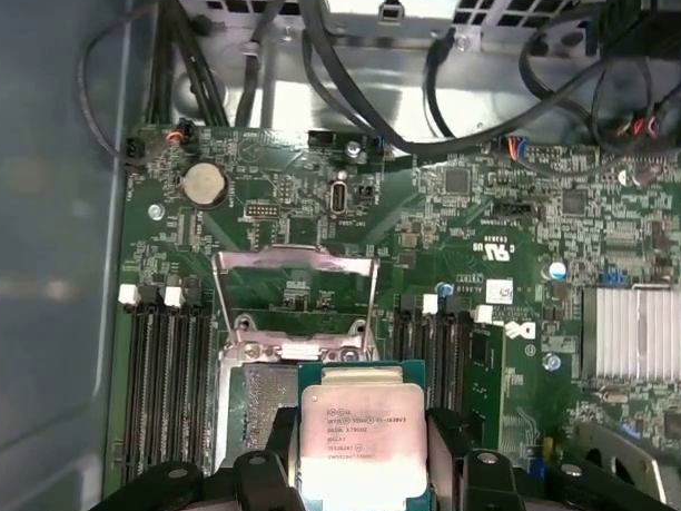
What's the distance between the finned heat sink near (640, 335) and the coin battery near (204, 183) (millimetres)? approximately 217mm
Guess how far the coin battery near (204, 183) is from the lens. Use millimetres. approximately 210mm
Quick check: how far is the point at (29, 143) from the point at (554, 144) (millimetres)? approximately 226mm
